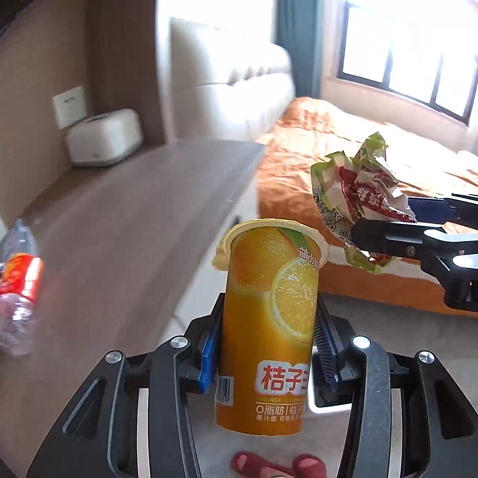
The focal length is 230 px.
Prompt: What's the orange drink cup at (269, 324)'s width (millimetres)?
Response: It measures about 37 millimetres.

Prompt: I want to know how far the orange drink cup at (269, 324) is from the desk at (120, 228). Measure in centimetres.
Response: 23 centimetres

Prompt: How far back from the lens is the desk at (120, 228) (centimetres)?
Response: Somewhere near 22 centimetres.

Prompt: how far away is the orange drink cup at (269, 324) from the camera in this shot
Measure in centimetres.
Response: Approximately 8 centimetres.

